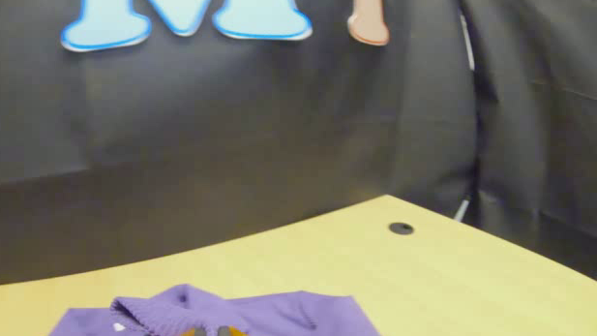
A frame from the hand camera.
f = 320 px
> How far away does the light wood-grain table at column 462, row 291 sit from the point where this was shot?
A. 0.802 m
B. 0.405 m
B
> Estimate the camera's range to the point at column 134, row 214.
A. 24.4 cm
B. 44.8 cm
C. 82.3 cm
B
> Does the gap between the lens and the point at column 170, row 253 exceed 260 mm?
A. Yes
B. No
A
